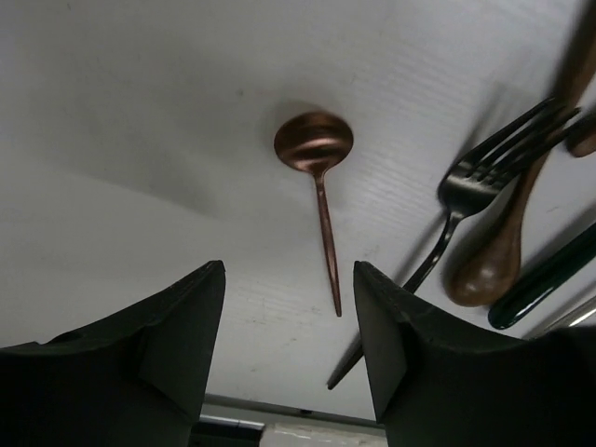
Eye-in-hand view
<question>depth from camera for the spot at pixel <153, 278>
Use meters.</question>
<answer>0.186 m or so.</answer>
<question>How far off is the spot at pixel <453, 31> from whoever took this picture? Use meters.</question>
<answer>The depth is 0.120 m.</answer>
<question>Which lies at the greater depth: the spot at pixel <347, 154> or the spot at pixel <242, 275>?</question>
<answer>The spot at pixel <242, 275> is further away.</answer>
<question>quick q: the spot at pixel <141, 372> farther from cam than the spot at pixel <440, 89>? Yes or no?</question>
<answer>No</answer>
